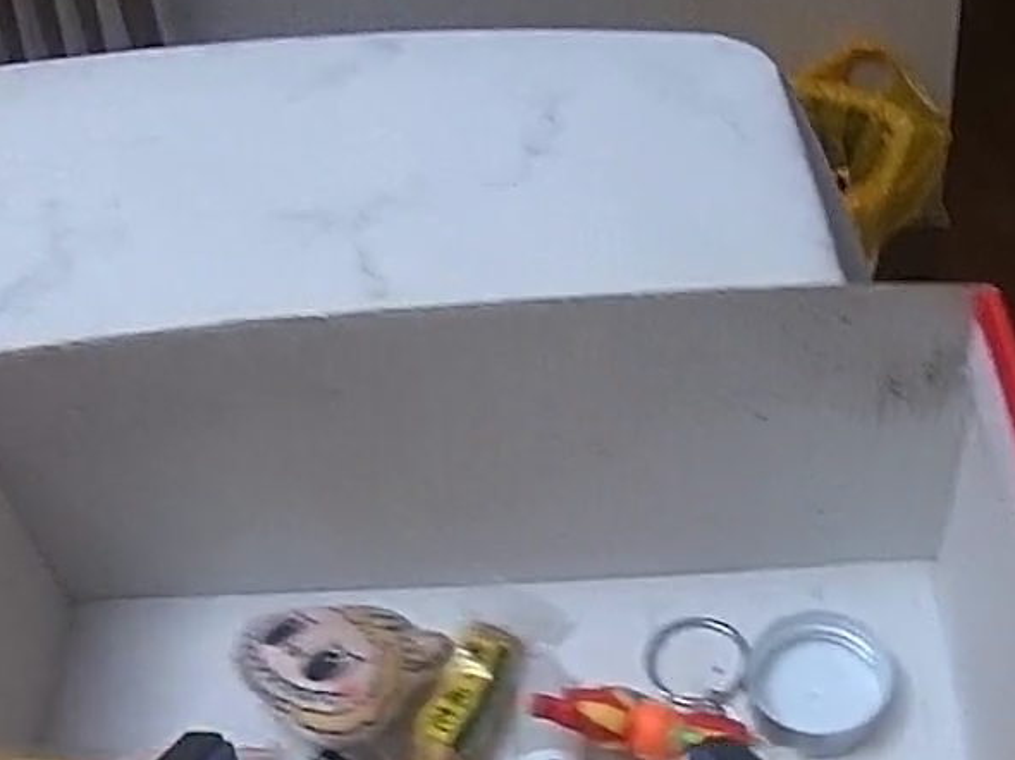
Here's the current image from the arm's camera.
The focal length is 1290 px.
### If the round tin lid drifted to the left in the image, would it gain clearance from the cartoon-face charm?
No.

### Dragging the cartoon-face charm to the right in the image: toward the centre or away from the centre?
Toward the centre.

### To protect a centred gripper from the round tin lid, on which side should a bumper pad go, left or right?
Right.

